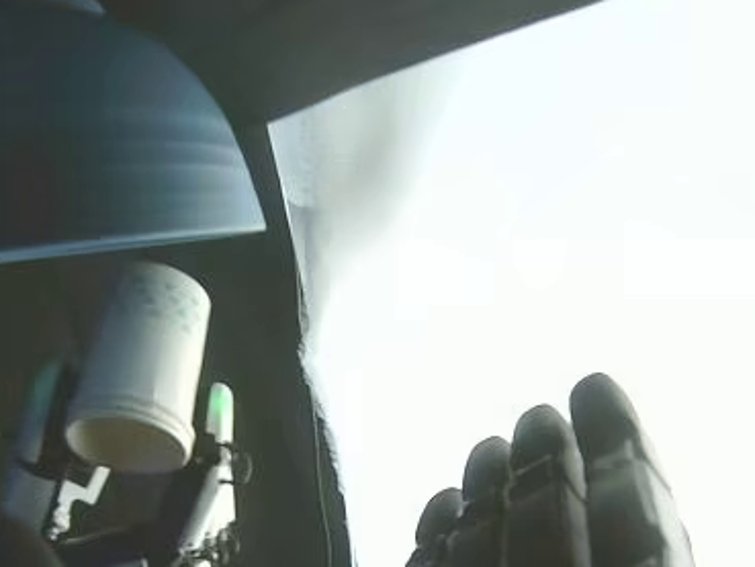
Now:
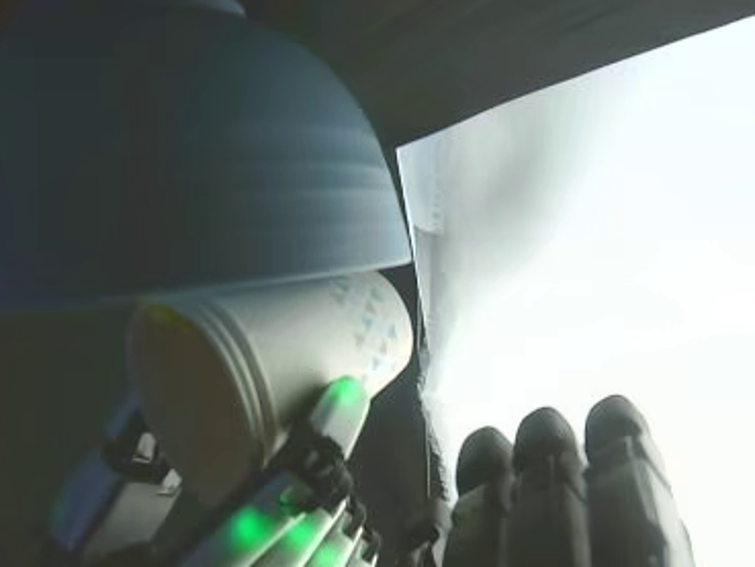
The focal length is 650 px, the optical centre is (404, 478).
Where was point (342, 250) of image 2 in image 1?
[198, 217]
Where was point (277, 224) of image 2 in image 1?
[140, 194]
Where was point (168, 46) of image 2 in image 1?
[37, 43]
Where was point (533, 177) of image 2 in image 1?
[388, 153]
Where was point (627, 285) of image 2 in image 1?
[475, 251]
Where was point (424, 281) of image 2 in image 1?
[301, 252]
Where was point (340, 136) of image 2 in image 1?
[193, 120]
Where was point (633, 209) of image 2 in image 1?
[475, 183]
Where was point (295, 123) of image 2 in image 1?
[151, 110]
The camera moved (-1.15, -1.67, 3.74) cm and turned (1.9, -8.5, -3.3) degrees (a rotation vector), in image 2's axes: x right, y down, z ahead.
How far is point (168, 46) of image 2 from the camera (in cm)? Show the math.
In image 1: (37, 43)
Lens distortion: too large to triangulate
Depth ≈ 12.8 cm
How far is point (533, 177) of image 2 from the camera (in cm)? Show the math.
In image 1: (388, 153)
Lens distortion: small
Without the rotation = (388, 153) rotated by (-1.9, 8.5, 3.3) degrees = (502, 179)
Parallax in x = 502 − 533 = -31 px
Pixels from centre = 502 − 404 = 98 px
Depth = (focal length × move right − pixels from centre × move ahead) ÷ parallax = (650 × (-1.15) − 98 × 3.74) ÷ (-31) = (-747.5 − 366.52) ÷ (-31) = -1114.02 ÷ (-31) = 35.9 cm
